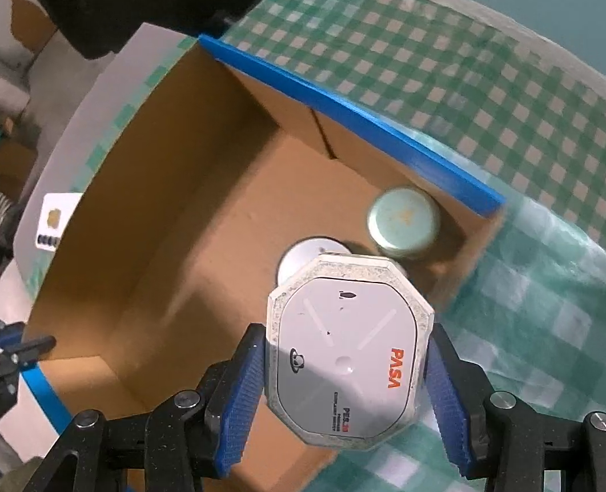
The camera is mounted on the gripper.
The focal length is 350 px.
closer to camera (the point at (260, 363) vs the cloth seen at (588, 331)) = point at (260, 363)
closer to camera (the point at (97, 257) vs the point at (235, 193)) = point at (97, 257)
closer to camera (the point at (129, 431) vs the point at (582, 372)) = point at (129, 431)
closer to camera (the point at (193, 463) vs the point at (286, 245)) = point at (193, 463)
